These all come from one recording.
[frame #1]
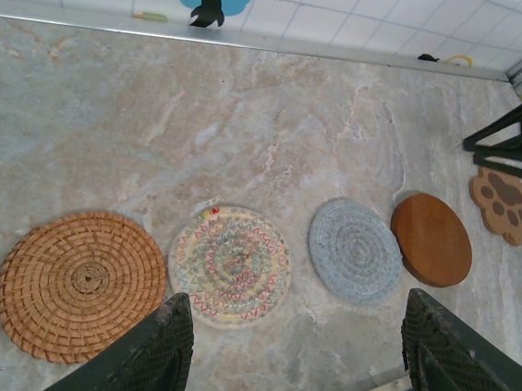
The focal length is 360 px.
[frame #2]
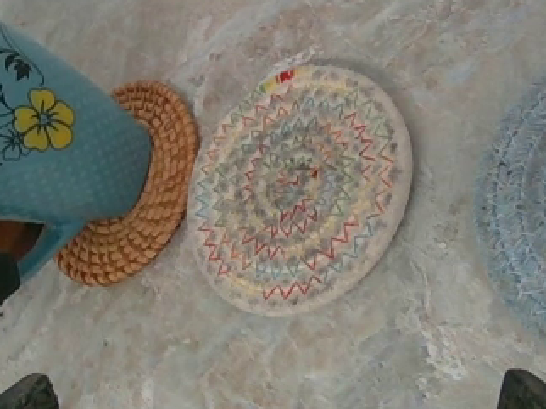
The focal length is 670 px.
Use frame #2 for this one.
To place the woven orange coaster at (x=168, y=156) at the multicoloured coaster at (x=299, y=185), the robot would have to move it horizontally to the right in the image.
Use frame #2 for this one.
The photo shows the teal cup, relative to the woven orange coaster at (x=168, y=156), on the left.
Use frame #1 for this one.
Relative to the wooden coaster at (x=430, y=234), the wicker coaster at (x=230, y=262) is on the left in the image.
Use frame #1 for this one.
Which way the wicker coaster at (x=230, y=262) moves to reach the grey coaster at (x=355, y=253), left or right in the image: right.
